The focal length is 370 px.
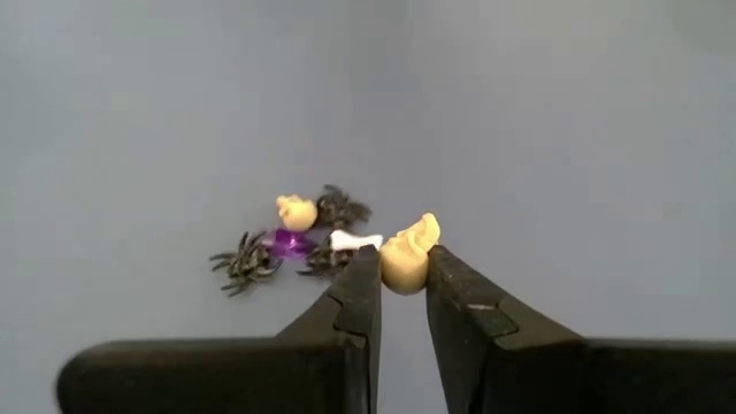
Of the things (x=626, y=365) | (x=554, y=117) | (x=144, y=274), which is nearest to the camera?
(x=626, y=365)

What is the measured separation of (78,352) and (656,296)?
0.881ft

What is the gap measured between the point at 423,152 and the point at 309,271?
9.1 cm

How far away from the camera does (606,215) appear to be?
19.5 centimetres

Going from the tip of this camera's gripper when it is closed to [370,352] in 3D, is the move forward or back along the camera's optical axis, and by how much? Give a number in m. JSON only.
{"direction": "back", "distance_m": 0.043}

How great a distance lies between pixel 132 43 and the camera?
0.807 ft

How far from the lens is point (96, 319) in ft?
0.56

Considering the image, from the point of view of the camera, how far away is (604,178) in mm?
204

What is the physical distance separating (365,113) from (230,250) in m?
0.11

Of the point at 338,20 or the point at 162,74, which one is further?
the point at 338,20

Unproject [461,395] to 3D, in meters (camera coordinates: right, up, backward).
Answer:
(0.019, -0.039, -0.077)

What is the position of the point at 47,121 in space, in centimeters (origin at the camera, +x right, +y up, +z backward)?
(-19.0, 5.1, -21.9)

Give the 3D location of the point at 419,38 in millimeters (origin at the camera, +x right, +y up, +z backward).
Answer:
(34, 112, -247)

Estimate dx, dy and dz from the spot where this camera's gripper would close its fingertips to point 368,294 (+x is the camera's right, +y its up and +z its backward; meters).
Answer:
(-0.010, 0.001, 0.035)

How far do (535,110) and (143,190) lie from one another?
228mm

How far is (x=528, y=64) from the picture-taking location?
9.38 inches

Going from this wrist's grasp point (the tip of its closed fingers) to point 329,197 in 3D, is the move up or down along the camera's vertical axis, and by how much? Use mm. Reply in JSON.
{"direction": "up", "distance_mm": 23}

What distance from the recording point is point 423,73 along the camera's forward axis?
235 mm

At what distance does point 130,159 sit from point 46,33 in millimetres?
131

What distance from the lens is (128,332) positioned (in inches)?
6.65

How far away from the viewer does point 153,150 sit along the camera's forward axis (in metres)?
0.21

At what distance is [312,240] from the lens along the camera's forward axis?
0.19 meters

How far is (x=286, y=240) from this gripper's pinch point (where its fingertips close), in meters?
0.09

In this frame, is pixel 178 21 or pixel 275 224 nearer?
pixel 275 224

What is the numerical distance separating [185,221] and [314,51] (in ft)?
0.44

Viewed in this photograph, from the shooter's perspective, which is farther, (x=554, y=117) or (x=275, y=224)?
(x=554, y=117)

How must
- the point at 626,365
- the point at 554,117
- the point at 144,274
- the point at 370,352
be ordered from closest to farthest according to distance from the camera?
the point at 626,365, the point at 370,352, the point at 144,274, the point at 554,117
